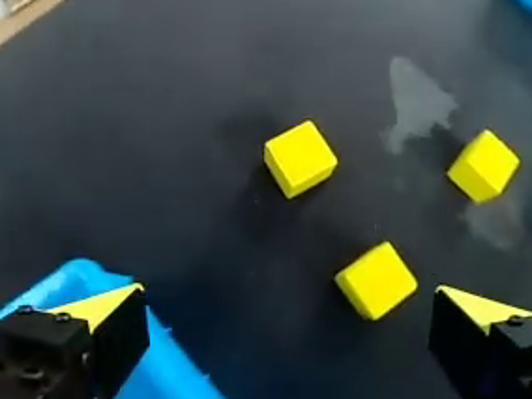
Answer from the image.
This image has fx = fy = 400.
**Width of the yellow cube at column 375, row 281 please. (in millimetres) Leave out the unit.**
34

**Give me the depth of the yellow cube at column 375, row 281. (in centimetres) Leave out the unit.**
19.4

